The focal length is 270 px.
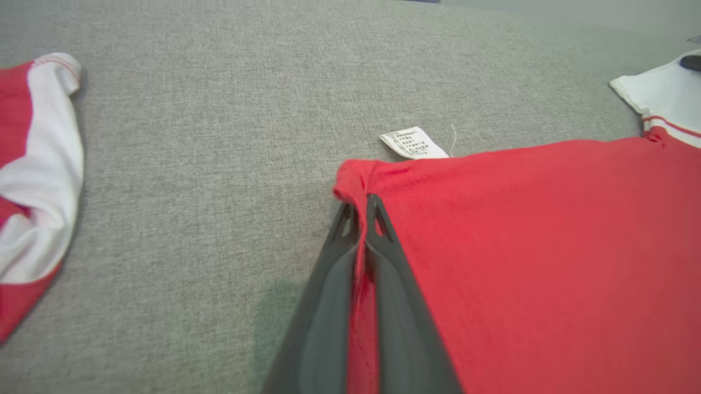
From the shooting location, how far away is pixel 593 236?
143 millimetres

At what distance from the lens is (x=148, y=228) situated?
0.107m

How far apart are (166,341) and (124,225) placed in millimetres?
49

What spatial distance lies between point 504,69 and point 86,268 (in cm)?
26.5

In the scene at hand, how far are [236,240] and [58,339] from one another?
6.8 centimetres

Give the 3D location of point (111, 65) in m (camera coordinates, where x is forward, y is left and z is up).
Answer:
(0.137, 0.127, 0.066)

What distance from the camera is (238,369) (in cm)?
9.4

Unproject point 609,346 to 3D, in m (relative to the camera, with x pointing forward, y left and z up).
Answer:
(0.118, -0.122, -0.074)

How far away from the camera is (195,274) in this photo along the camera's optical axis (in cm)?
10.3

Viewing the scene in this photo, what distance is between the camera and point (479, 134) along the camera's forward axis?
0.160 metres

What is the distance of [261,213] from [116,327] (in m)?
0.065

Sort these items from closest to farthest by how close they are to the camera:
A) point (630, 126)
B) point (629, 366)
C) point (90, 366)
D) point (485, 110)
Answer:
1. point (90, 366)
2. point (629, 366)
3. point (485, 110)
4. point (630, 126)

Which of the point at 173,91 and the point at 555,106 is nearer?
the point at 173,91

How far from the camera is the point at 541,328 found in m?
0.116

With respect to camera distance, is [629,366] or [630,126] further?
[630,126]

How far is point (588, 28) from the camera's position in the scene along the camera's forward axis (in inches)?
10.73

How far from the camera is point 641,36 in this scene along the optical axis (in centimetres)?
30.3

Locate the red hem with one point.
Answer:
(356, 186)
